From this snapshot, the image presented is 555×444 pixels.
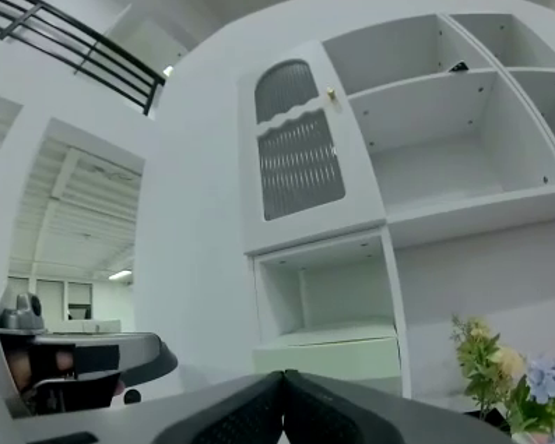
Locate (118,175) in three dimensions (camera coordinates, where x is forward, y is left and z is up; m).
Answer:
(1.792, 1.503, 0.501)

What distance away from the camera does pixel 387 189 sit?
0.584m

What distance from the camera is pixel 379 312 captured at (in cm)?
48.1

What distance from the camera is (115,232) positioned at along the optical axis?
2685 mm

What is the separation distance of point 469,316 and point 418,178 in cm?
40.3

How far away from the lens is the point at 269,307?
421mm

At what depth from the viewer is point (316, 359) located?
0.856 ft

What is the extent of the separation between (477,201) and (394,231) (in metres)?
0.156

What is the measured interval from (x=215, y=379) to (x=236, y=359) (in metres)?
0.153

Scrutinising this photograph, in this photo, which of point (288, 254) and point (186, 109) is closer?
point (288, 254)

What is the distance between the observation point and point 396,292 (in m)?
0.297

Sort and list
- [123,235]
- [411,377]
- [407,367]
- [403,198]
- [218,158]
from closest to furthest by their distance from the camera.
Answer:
[407,367]
[411,377]
[403,198]
[218,158]
[123,235]

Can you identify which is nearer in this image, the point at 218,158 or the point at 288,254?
the point at 288,254

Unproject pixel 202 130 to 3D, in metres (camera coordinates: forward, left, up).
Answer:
(1.168, 0.424, 0.528)

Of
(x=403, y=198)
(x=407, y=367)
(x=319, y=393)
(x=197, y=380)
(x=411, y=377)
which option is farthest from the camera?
(x=197, y=380)

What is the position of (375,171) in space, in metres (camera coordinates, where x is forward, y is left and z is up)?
(0.618, -0.295, 0.164)

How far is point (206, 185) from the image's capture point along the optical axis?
99.0 cm

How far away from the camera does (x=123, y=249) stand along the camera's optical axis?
3.226 meters

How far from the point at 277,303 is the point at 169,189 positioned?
3.356ft

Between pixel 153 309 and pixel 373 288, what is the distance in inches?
42.59

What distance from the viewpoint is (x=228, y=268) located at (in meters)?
0.777

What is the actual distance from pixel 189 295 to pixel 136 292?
551 mm

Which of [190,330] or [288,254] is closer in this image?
[288,254]
